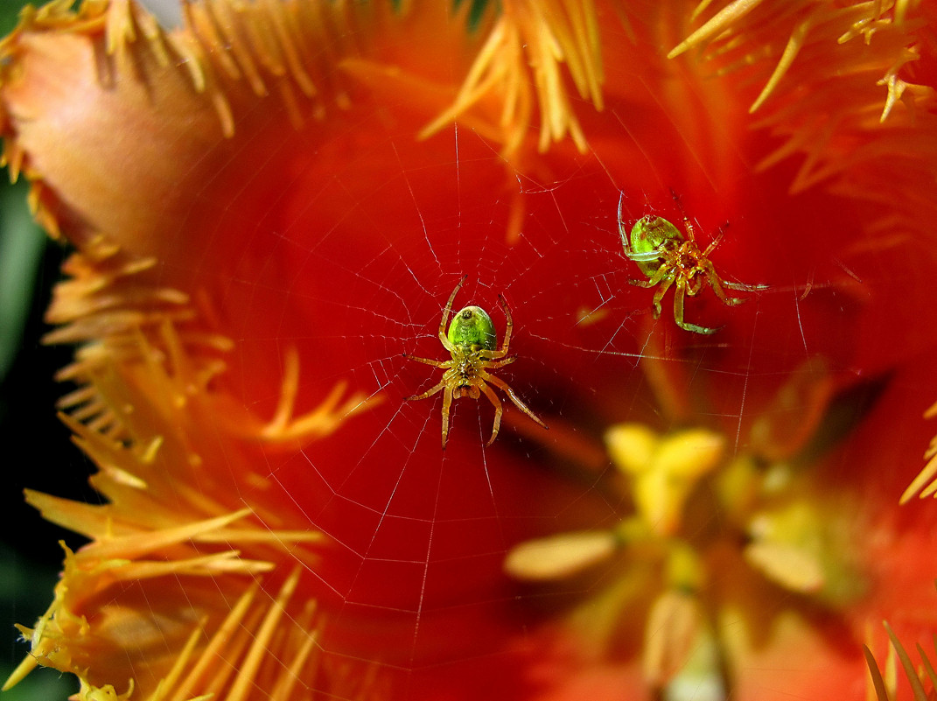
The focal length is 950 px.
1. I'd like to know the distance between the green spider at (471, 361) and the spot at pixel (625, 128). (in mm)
It comes to 18mm.
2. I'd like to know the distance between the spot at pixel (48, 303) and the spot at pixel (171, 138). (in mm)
It comes to 11mm.
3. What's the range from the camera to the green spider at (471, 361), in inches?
I'd estimate 2.5in.
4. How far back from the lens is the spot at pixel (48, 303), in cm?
Roughly 5.3cm from the viewpoint.
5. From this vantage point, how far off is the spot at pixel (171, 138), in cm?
I'd estimate 5.3cm.
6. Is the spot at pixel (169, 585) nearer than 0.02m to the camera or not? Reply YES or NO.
NO
